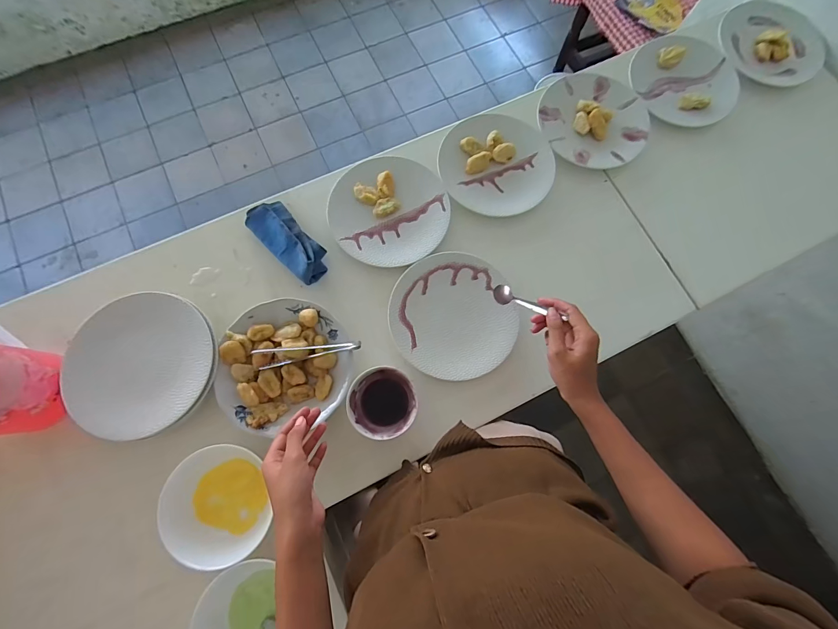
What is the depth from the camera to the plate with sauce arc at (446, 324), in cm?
57.6
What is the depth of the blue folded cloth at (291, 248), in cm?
58.1
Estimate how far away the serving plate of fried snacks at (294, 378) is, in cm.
53.6
